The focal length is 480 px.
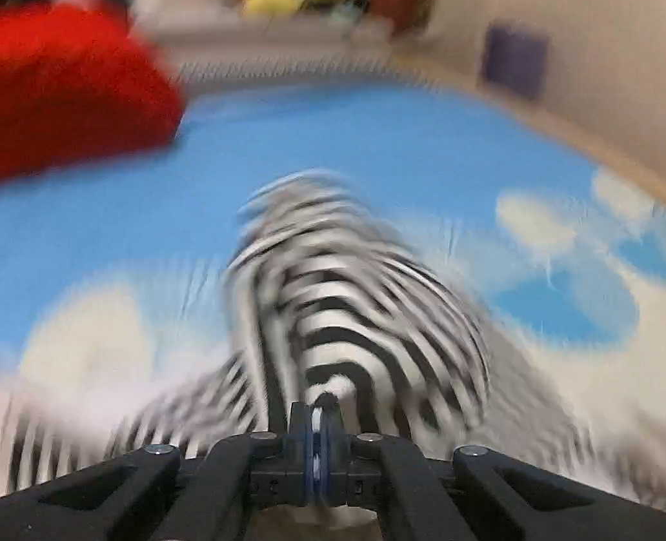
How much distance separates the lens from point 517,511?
0.07m

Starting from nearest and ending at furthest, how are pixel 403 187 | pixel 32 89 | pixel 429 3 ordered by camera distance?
1. pixel 32 89
2. pixel 403 187
3. pixel 429 3

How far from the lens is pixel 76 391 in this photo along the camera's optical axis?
0.32 meters

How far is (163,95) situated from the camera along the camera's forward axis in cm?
62.9

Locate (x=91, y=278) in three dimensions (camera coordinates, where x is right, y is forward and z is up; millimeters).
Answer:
(-243, 440, -5)

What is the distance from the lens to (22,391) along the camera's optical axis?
30.8cm

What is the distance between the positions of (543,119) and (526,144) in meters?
0.15

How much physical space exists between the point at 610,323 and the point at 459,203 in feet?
0.90

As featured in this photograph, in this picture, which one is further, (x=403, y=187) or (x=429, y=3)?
(x=429, y=3)

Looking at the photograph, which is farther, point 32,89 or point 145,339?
point 32,89

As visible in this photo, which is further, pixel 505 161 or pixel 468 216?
pixel 505 161

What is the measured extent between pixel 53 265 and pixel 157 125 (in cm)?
29.7

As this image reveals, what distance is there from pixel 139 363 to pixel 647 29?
1455 mm

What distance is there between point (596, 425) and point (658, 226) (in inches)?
22.15

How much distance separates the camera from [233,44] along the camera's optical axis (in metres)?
1.11

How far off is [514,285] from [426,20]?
1.16 metres

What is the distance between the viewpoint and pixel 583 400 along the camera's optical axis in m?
0.38

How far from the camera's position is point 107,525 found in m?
0.06

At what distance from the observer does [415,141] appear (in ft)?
2.77

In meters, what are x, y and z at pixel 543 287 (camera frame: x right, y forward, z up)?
(0.243, 0.515, -0.017)

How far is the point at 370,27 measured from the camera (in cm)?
129.4

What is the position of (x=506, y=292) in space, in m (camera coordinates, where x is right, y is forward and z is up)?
(0.190, 0.498, -0.022)

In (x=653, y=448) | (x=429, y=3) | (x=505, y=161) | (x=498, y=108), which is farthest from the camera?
(x=429, y=3)
